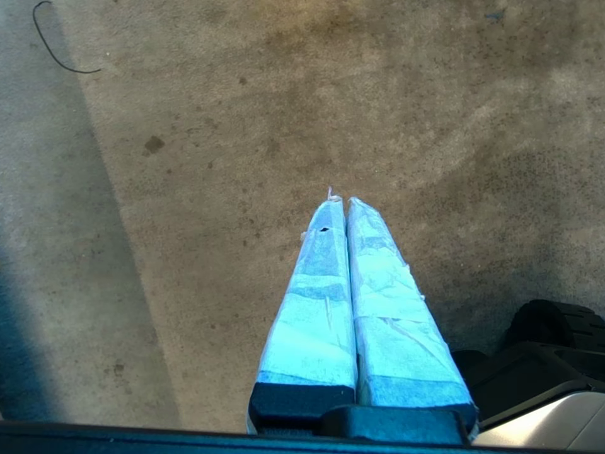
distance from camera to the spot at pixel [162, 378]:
60 centimetres.
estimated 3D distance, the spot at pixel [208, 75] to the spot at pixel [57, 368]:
47 centimetres.
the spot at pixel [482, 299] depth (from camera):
56 centimetres.
